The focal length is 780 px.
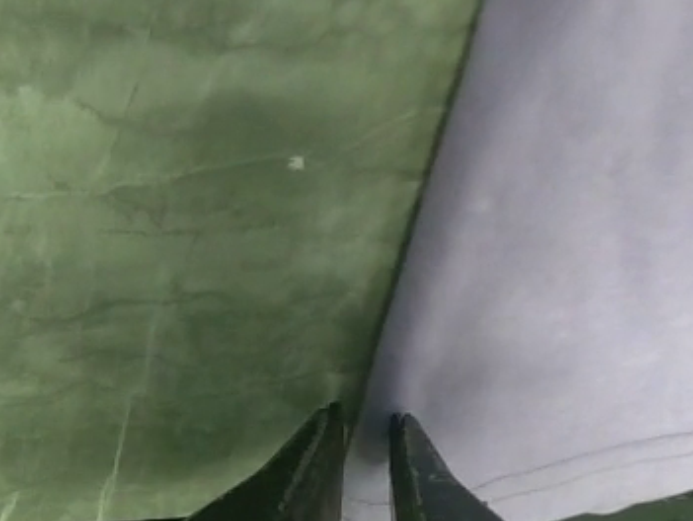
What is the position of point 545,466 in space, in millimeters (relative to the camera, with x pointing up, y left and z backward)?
(-50, -49, -182)

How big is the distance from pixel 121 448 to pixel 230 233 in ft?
0.158

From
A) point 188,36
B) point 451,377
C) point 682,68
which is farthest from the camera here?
point 451,377

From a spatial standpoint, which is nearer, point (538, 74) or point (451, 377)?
point (538, 74)

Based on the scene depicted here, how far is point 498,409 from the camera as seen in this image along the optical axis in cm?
16.4

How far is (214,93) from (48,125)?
22 millimetres

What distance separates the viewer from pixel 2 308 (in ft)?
0.389

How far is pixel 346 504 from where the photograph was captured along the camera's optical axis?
0.166 m

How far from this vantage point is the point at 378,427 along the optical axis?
0.155 m

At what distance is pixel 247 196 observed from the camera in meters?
0.121

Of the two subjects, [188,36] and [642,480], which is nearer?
[188,36]

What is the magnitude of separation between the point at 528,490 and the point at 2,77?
0.145 m

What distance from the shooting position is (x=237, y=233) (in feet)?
0.409

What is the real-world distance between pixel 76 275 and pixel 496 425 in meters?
0.094

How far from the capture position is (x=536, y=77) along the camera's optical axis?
12.4cm

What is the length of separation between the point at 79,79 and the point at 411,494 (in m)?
0.069

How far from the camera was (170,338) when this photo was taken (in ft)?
0.431

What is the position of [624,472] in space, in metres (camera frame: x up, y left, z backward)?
(-0.056, -0.074, -0.196)

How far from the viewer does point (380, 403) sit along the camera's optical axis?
0.152m

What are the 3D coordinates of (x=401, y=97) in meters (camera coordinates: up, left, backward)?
(0.025, -0.009, -0.121)

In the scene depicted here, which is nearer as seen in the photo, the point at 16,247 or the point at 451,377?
the point at 16,247

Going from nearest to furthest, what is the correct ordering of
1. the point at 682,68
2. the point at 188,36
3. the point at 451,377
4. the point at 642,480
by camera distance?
the point at 188,36 → the point at 682,68 → the point at 451,377 → the point at 642,480

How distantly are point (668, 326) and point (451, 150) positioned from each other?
7.7 centimetres
